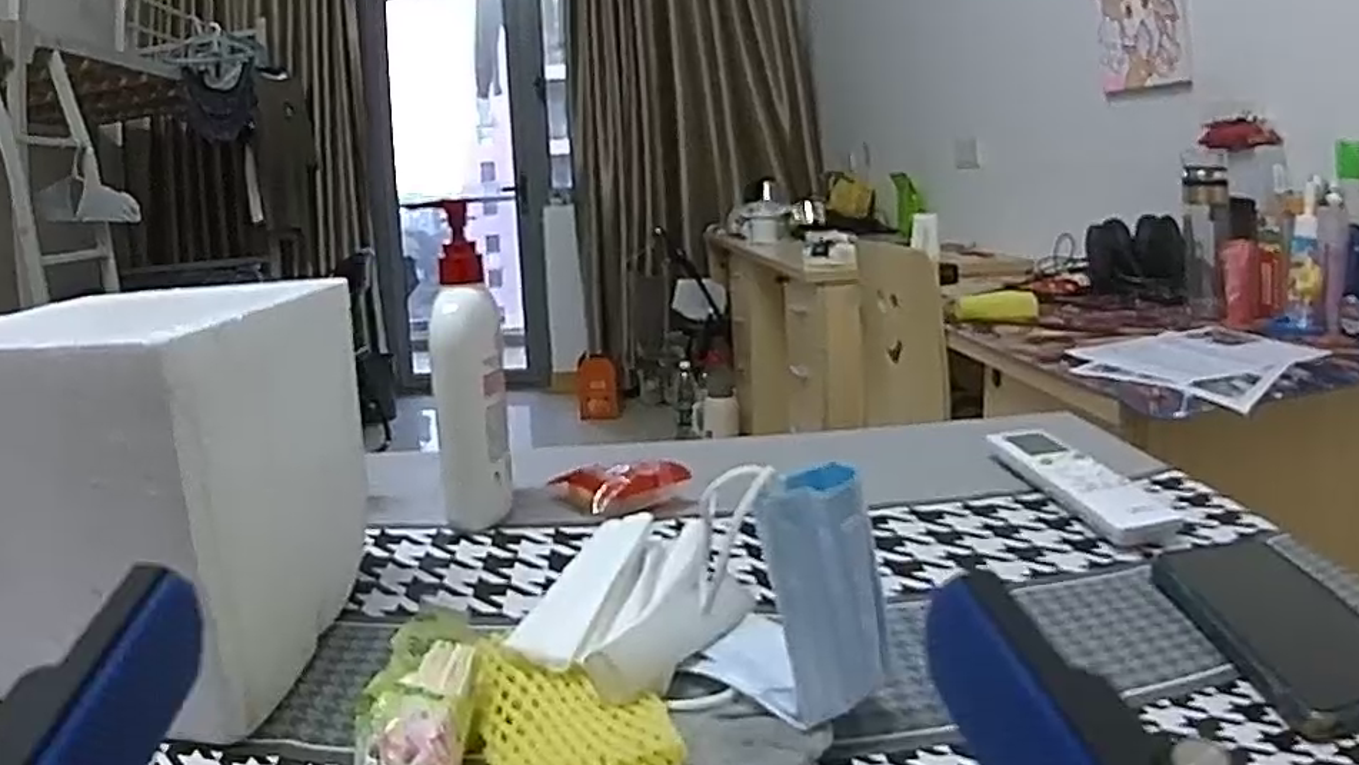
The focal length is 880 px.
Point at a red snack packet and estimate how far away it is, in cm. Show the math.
Location: (619, 484)
Edges: (555, 492), (685, 483)
Apparent size = √((685 - 555)² + (492 - 483)²) = 130 px
Real size ≈ 8.5 cm
Distance = focal length × real size / apparent size = 880 × 8.5 / 130 = 57.5 cm
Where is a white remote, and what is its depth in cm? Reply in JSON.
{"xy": [1083, 484], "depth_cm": 44.9}
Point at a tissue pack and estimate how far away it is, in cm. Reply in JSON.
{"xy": [598, 595], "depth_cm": 35.5}
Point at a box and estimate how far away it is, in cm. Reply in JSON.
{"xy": [119, 481], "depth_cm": 27.2}
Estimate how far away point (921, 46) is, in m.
2.475
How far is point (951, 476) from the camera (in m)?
0.544
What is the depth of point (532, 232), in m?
4.158
